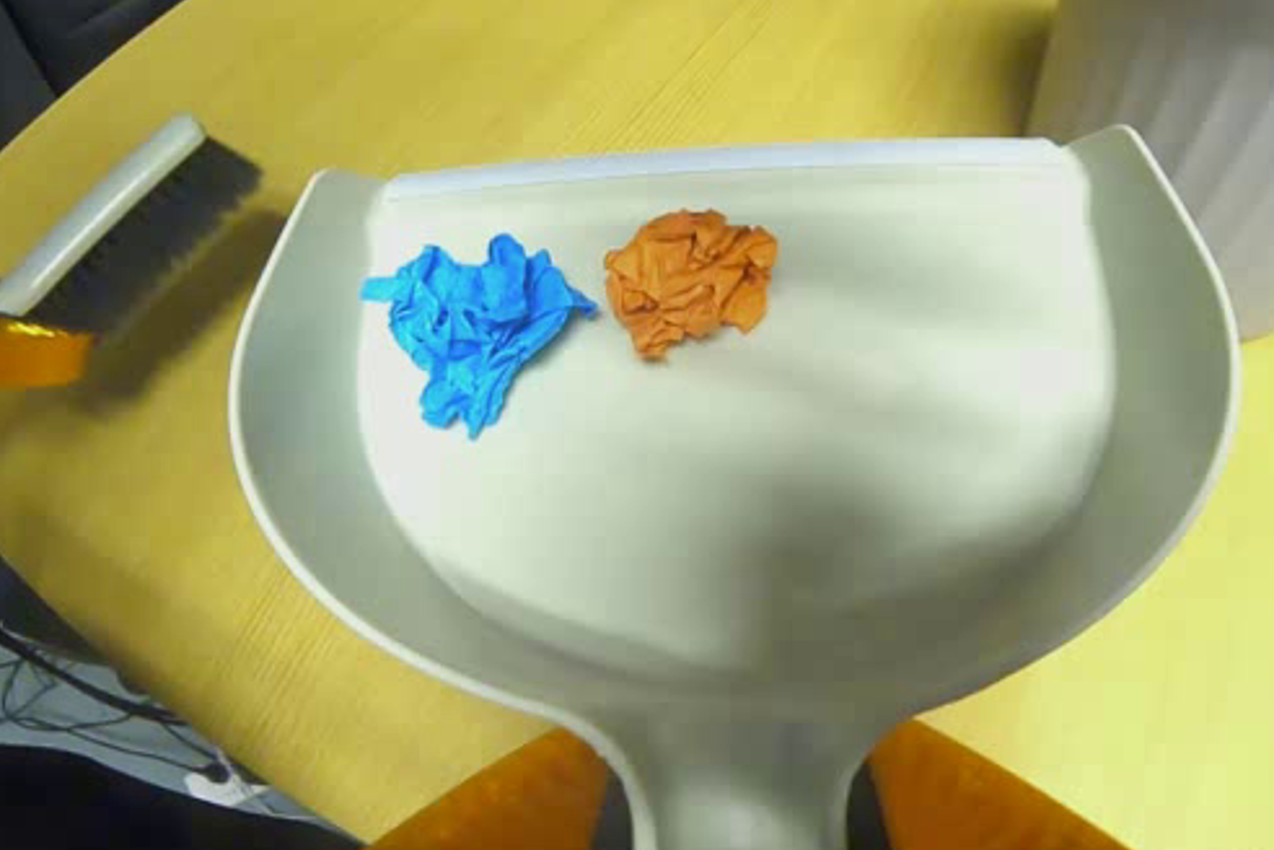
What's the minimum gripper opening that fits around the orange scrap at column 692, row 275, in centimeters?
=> The orange scrap at column 692, row 275: about 4.0 cm.
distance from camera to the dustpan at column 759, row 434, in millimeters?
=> 171 mm or so.
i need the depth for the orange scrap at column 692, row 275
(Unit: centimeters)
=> I'd estimate 18.3 cm.
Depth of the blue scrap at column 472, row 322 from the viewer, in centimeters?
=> Depth: 18.3 cm.
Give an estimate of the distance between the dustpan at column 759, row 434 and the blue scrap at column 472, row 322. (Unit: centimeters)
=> ~7.2 cm
